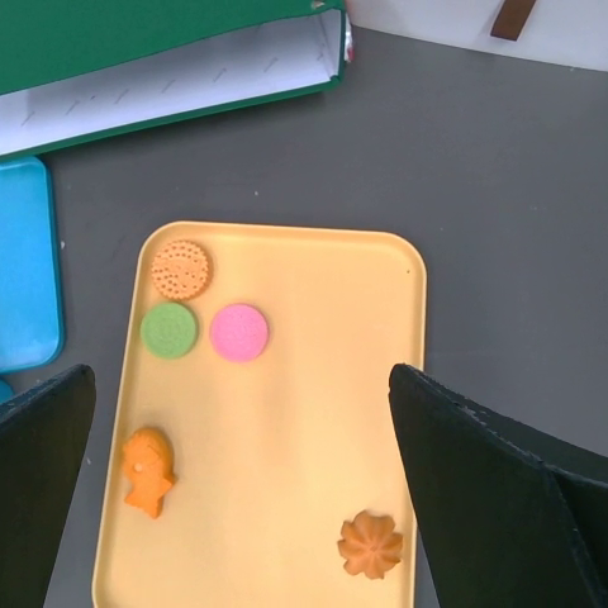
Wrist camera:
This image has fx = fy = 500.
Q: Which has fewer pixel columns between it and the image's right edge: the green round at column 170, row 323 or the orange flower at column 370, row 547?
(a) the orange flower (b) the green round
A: a
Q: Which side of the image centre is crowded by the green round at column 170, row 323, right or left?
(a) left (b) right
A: a
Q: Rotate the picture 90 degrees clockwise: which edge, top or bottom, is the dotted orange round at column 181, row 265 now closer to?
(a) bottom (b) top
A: b
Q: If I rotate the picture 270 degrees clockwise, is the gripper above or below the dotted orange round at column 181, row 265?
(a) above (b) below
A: a
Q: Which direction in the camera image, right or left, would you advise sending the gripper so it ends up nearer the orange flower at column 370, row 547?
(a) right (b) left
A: a
